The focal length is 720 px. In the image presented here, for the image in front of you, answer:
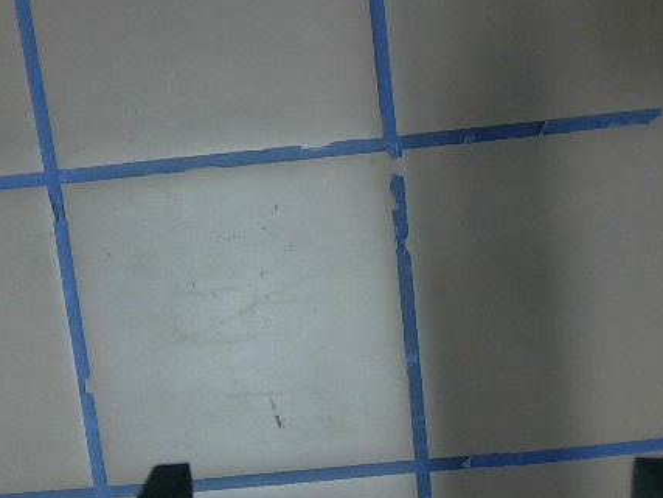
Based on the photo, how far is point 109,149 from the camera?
49.6 centimetres

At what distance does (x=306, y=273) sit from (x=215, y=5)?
192mm

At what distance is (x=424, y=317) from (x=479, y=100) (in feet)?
0.510

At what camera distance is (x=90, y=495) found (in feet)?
1.793

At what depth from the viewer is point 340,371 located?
1.705 feet

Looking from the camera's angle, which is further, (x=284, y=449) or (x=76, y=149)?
(x=284, y=449)

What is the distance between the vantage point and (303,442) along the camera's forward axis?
0.531 meters

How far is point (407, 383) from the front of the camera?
0.519 m

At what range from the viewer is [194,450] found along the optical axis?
53.6 centimetres

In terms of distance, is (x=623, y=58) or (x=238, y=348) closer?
(x=623, y=58)

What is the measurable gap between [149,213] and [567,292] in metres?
0.297

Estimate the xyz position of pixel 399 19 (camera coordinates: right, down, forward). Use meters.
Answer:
(0.045, -0.153, 0.471)

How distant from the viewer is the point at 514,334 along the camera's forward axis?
0.509 m

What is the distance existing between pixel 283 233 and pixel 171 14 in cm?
16.5

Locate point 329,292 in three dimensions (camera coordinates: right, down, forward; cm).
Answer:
(-0.1, 3.1, 50.9)

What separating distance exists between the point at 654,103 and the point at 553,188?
0.087 meters

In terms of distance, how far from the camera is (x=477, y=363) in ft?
1.688

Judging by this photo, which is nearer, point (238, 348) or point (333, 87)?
point (333, 87)

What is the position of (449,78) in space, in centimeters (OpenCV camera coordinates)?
(7.9, -11.5, 47.7)

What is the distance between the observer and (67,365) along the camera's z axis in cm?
52.8

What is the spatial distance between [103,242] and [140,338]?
7.4 centimetres
